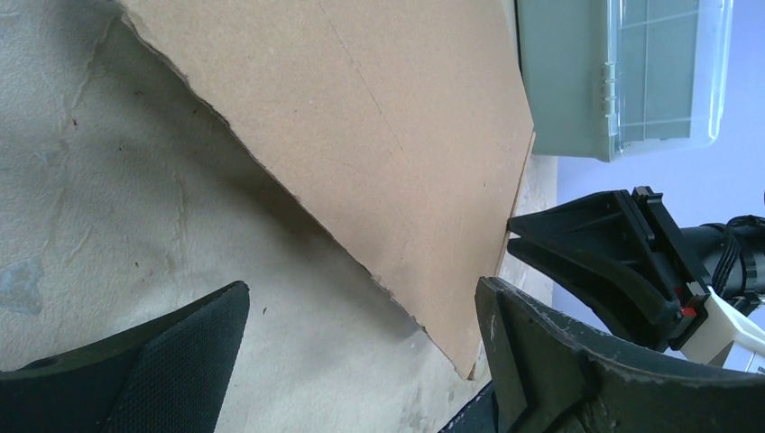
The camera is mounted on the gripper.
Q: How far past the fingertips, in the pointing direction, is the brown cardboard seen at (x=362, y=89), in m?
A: Roughly 0.063m
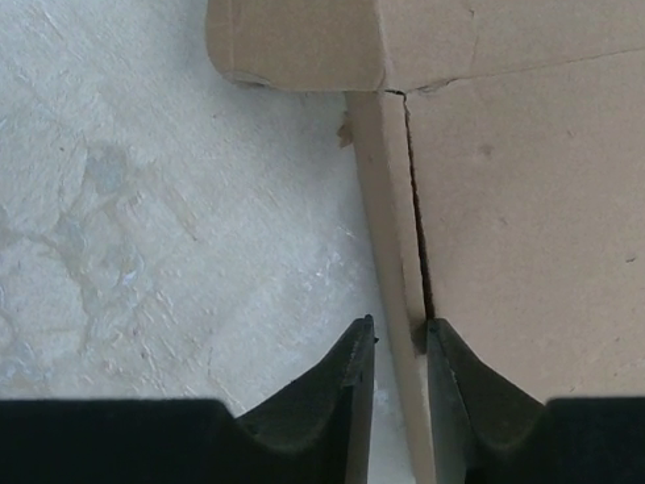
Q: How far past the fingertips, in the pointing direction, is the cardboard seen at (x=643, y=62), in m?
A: Roughly 0.041m
